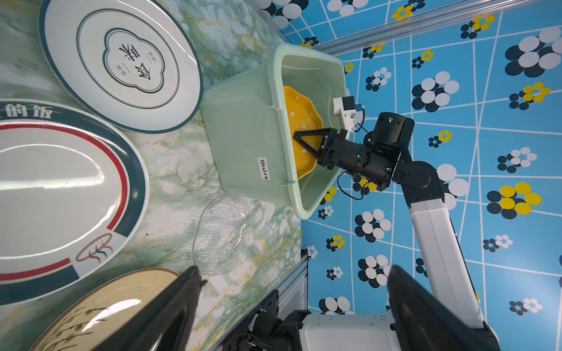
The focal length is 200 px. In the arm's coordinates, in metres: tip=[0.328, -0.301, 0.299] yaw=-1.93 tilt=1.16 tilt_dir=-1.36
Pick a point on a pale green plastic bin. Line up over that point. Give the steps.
Pale green plastic bin: at (243, 137)
Spot straight below the gripper: (66, 219)
Error right in the picture ≈ 0.160 m
Error up in the picture ≈ 0.104 m
Picture right, in the arm's axes = (cos(yaw), sin(yaw)) = (cos(-1.93), sin(-1.93)) = (-0.352, -0.936)
Picture up, in the arm's axes = (-sin(yaw), cos(yaw)) = (0.936, -0.352)
Move = error right × picture right + error up × picture up = 0.160 × (-0.352, -0.936) + 0.104 × (0.936, -0.352) = (0.041, -0.186) m
Goal = tip + move = (0.328, -0.301) + (0.041, -0.186) = (0.369, -0.487) m
Distance to move = √(0.041² + (-0.186)²) = 0.190 m
Already lined up (within 0.02 m)? 0.190 ≥ 0.02, so no
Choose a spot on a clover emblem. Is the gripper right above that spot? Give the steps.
Clover emblem: at (121, 60)
Spot straight below the gripper: (66, 219)
Error right in the picture ≈ 0.039 m
Error up in the picture ≈ 0.189 m
Picture right, in the arm's axes = (cos(yaw), sin(yaw)) = (cos(-1.93), sin(-1.93)) = (-0.352, -0.936)
Picture up, in the arm's axes = (-sin(yaw), cos(yaw)) = (0.936, -0.352)
Move = error right × picture right + error up × picture up = 0.039 × (-0.352, -0.936) + 0.189 × (0.936, -0.352) = (0.163, -0.103) m
Goal = tip + move = (0.328, -0.301) + (0.163, -0.103) = (0.491, -0.404) m
Distance to move = √(0.163² + (-0.103)²) = 0.193 m
Lined up (within 0.02 m)? 0.193 ≥ 0.02, so no
